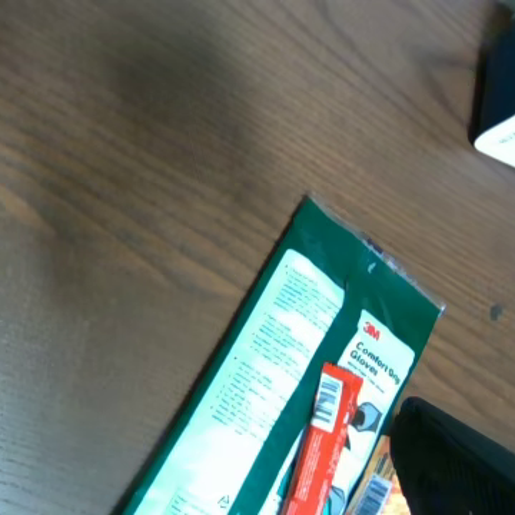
Prompt: is the robot's gripper to the right of the green packet at pixel (334, 309)? Reply YES or NO.
Response: NO.

Prompt: Tell me which way the orange-edged packet at pixel (339, 381) should move sideways to be centred in the frame.
Response: Left.

